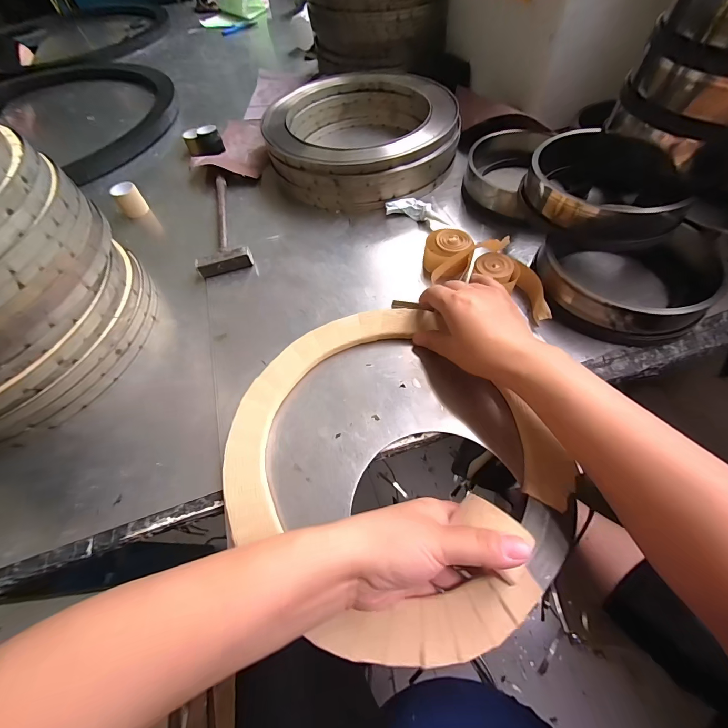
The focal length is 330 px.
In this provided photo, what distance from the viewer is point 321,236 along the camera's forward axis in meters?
0.499

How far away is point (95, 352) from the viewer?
0.351 m

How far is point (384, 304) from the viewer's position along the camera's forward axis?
413 millimetres

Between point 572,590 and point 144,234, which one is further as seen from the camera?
point 572,590

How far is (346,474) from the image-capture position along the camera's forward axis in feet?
1.003

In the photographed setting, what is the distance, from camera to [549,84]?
1.779ft

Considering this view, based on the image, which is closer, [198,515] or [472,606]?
[472,606]

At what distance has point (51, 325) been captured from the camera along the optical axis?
0.312 m

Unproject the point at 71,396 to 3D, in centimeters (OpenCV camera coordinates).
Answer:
(-31.0, 3.5, 34.6)

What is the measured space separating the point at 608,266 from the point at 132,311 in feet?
1.963

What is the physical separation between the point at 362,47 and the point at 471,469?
86.4 cm

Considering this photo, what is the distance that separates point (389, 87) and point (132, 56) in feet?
2.897

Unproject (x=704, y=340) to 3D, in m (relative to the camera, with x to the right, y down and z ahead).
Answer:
(0.375, -0.026, 0.359)

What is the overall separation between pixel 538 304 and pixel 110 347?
1.589ft

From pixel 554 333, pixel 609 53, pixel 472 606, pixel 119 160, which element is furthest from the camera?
pixel 119 160

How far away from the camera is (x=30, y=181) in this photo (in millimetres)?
286

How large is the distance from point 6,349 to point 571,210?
590mm

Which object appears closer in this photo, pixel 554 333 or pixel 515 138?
pixel 554 333

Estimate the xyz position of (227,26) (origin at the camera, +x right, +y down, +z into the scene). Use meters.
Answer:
(-0.430, -1.064, 1.027)

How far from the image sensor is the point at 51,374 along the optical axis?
1.061 feet

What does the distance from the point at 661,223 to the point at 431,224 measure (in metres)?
0.274

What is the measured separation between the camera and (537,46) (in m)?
0.517

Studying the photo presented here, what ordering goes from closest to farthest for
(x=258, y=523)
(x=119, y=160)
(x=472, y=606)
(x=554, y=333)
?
(x=472, y=606), (x=258, y=523), (x=554, y=333), (x=119, y=160)
